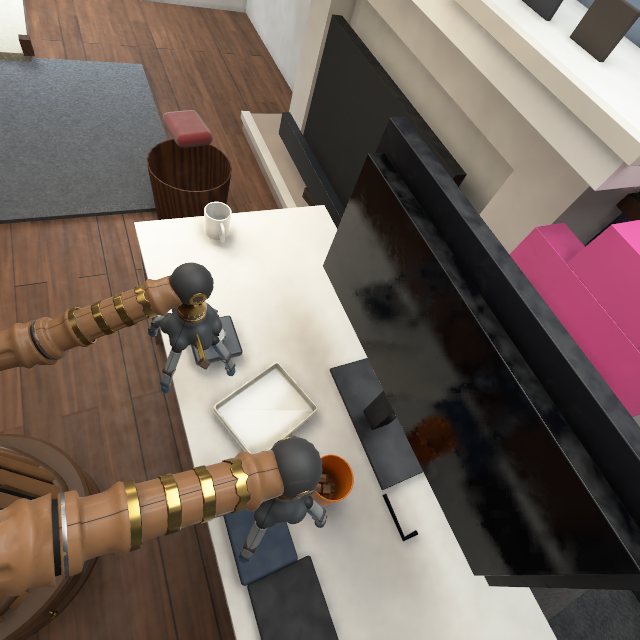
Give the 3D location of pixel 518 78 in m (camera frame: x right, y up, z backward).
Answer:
(0.477, 0.580, -0.956)

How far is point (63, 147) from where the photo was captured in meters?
2.344

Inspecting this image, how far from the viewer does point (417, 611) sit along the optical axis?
91.6 cm

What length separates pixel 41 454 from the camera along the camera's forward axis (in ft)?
4.224

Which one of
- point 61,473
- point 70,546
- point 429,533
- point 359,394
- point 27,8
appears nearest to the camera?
point 70,546

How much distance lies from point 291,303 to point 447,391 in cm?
68.2

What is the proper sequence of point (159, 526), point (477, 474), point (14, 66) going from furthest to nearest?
point (14, 66) > point (477, 474) > point (159, 526)

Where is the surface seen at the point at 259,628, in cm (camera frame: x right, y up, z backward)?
(-12.4, -63.1, -81.5)

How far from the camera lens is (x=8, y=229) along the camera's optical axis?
2001 millimetres

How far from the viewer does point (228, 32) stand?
3.630m

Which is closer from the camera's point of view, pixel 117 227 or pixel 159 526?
pixel 159 526

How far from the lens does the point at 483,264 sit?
0.648 m

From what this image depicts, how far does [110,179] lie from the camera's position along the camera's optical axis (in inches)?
90.77

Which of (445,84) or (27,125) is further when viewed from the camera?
(27,125)

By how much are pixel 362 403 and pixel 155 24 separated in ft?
12.661

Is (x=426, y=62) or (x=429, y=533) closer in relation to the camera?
(x=429, y=533)

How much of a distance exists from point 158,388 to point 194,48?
3.040 m

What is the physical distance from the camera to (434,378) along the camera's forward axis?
0.739m

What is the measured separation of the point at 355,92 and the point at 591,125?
1.397 m

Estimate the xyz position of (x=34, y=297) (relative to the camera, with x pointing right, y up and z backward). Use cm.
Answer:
(-132.6, 10.4, -184.8)

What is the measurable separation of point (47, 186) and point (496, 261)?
2.422m

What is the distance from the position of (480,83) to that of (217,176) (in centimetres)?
147.4

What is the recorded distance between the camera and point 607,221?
143.1 centimetres
